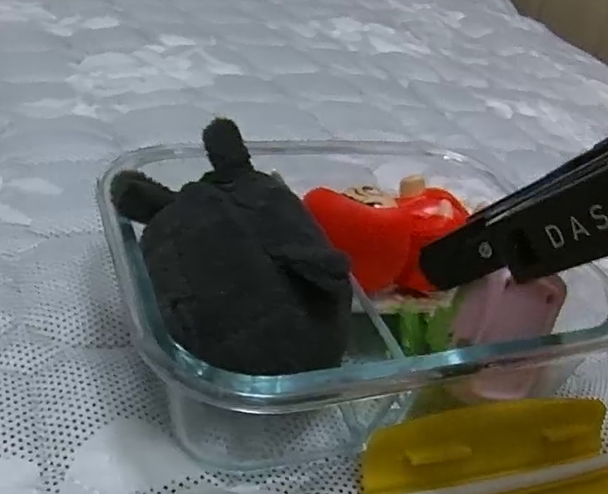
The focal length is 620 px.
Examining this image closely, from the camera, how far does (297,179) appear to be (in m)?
0.285

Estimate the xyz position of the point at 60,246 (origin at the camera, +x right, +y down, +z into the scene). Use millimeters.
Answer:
(-108, -2, 265)

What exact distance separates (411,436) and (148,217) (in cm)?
11.4

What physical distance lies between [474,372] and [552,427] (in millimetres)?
60

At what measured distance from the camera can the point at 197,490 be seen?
180 mm

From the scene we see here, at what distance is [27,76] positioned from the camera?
430 mm

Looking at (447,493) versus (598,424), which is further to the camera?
(598,424)

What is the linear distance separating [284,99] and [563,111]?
357 millimetres

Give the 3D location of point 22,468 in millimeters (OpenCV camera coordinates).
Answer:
(-86, 67, 169)

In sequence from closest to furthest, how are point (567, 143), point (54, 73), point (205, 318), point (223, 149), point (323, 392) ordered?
point (323, 392) < point (205, 318) < point (223, 149) < point (54, 73) < point (567, 143)

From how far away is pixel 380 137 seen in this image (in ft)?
1.454

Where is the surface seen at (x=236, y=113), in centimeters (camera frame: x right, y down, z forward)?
(-4.4, -9.4, 42.8)

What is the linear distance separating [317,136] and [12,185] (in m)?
0.204

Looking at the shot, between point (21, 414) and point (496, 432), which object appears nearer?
point (21, 414)

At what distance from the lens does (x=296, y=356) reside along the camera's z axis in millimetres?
182

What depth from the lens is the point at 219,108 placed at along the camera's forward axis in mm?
430

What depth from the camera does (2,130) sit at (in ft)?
1.150

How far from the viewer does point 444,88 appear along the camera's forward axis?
588 millimetres

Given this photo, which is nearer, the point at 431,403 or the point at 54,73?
the point at 431,403

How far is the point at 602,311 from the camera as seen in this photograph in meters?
0.225

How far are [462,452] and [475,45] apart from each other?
0.704 metres

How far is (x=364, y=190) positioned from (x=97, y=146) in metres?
0.167

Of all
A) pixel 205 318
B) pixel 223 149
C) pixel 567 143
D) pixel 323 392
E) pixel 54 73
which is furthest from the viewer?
pixel 567 143
